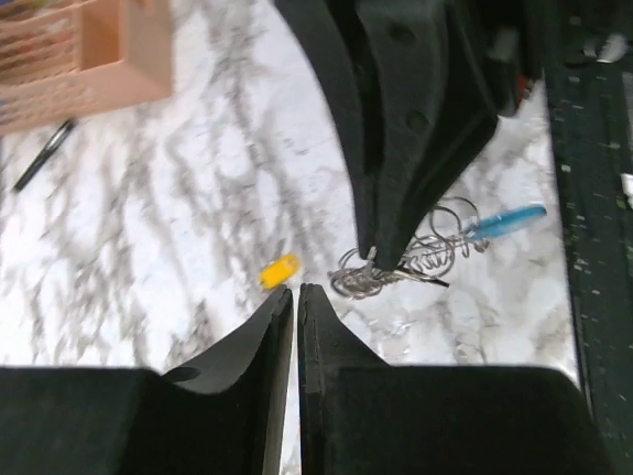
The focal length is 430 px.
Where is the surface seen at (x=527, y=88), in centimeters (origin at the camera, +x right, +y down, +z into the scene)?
(8.3, -5.9, 16.9)

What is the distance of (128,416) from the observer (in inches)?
1.24

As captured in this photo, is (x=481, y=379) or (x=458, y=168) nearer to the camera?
(x=481, y=379)

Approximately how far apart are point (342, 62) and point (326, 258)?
1.097ft

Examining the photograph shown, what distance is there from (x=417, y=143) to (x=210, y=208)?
39.6 centimetres

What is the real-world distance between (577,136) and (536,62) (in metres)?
0.30

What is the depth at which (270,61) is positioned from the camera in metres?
0.51

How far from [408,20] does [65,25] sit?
1.945 ft

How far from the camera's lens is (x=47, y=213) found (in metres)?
0.58

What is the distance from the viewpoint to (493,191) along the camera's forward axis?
417 millimetres

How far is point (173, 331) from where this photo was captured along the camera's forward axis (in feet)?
1.65

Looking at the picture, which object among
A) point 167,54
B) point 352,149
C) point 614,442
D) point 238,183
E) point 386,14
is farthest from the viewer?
point 167,54

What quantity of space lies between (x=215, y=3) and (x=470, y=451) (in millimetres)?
608

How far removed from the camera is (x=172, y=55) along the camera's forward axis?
54.5 cm

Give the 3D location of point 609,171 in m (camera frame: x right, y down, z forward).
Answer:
(0.268, -0.061, 0.391)

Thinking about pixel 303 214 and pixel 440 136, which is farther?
pixel 303 214

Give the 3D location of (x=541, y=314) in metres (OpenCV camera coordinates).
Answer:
(0.207, 0.071, 0.394)

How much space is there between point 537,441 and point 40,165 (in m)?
0.69

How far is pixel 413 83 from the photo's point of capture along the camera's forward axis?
0.13 metres

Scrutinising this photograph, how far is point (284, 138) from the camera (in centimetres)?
48.8

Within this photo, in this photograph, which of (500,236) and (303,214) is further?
(303,214)

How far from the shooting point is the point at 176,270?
1.673ft

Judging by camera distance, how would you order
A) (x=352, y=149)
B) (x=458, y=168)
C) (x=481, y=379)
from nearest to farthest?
1. (x=481, y=379)
2. (x=352, y=149)
3. (x=458, y=168)
